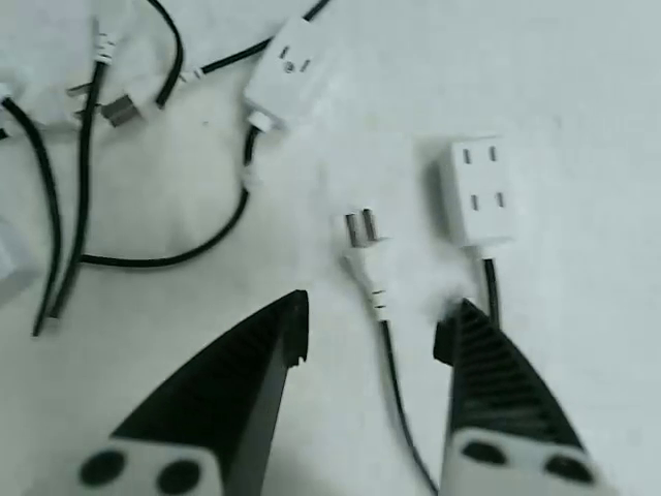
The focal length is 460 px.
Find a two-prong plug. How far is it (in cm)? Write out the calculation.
Location: (368, 252)
Endpoints: (364, 210), (369, 301)
Apparent size = √((369 - 364)² + (301 - 210)²) = 91 px
Actual size ≈ 4.6 cm
Depth = focal length · actual size / apparent size = 460 · 4.6 / 91 = 23.3 cm
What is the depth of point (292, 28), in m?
0.23
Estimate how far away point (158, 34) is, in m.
0.25
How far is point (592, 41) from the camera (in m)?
0.25
